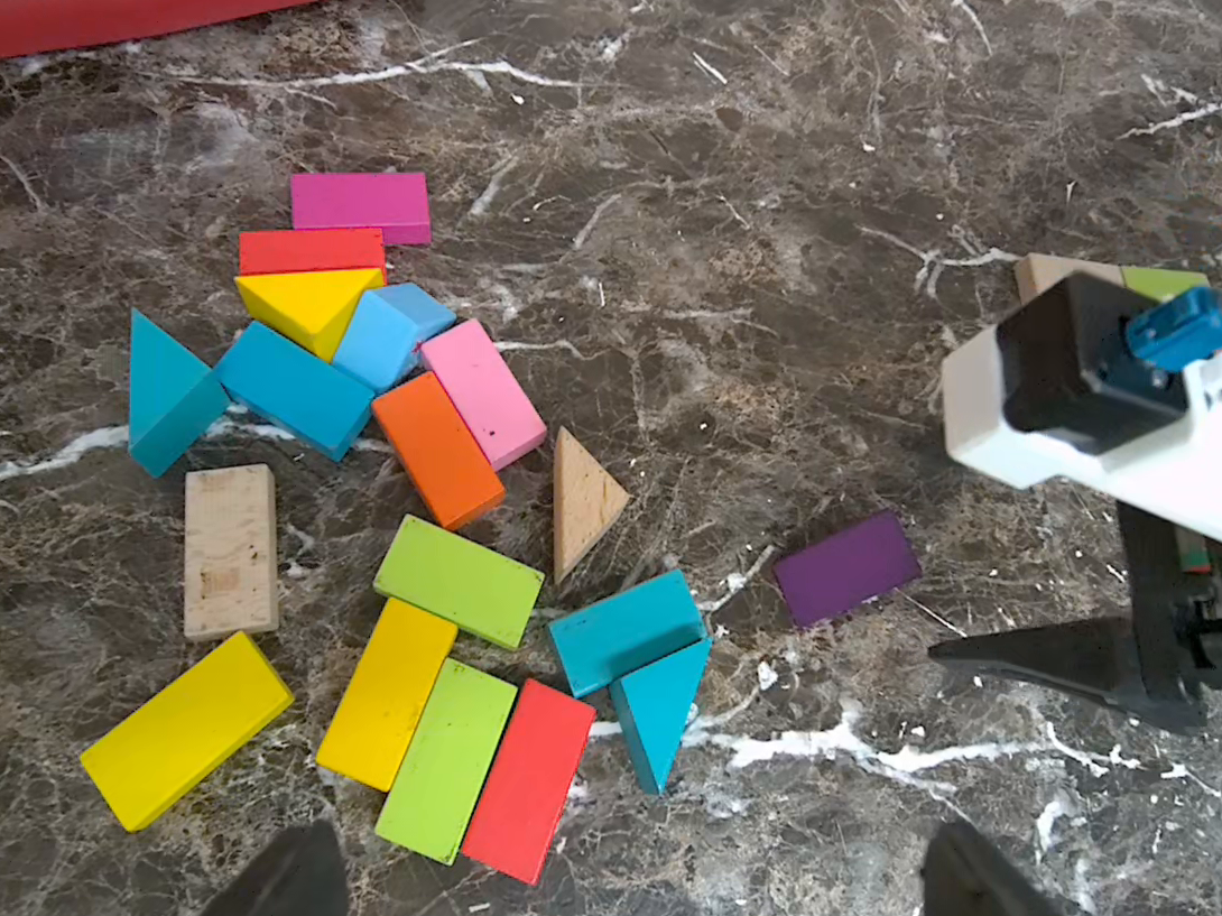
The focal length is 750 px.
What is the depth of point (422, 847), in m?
0.262
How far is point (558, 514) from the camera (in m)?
0.309
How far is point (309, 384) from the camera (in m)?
0.312
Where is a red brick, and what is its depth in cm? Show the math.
Pixel: (528, 777)
Endpoints: (492, 767), (567, 796)
Size in pixels = √((567 − 492)² + (796 − 767)²) = 80 px
Actual size ≈ 2.9 cm
Distance = focal length × actual size / size in pixels = 750 × 2.9 / 80 = 27.2 cm
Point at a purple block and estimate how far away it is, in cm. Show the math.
Pixel: (848, 566)
Endpoints: (783, 600), (908, 541)
Size in pixels = √((908 − 783)² + (600 − 541)²) = 138 px
Actual size ≈ 6.5 cm
Distance = focal length × actual size / size in pixels = 750 × 6.5 / 138 = 35.3 cm
